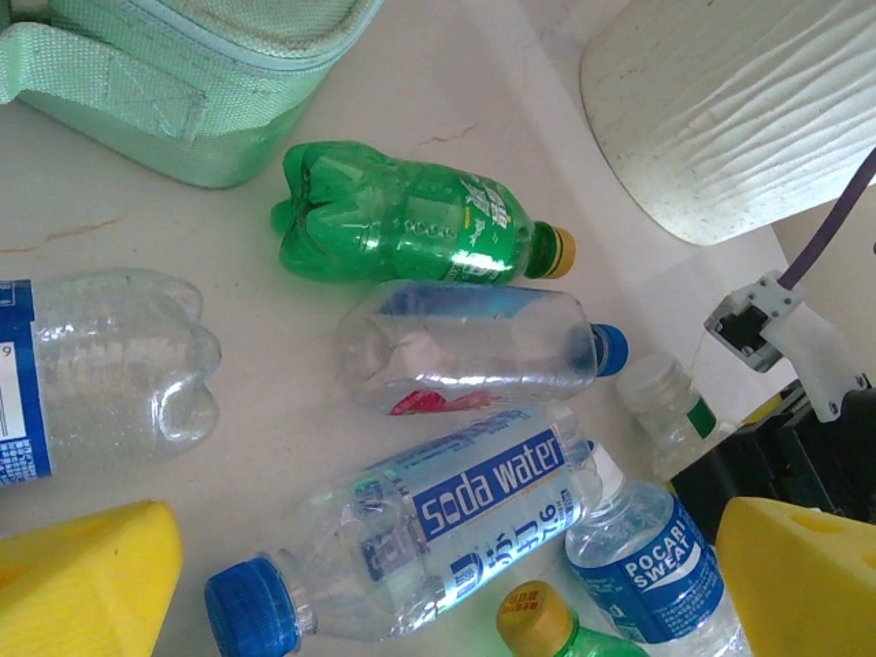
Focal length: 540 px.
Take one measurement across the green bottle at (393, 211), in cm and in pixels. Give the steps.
Physical size ~ 11.9 cm
Edge pixels: (273, 211), (526, 213)
Size in the image = sqrt((526 - 273)**2 + (213 - 211)**2) = 253 px
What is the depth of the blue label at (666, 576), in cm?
25.4
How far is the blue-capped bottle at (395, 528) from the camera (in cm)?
18.0
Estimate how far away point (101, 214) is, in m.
0.209
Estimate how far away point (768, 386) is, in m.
0.470
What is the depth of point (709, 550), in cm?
25.5
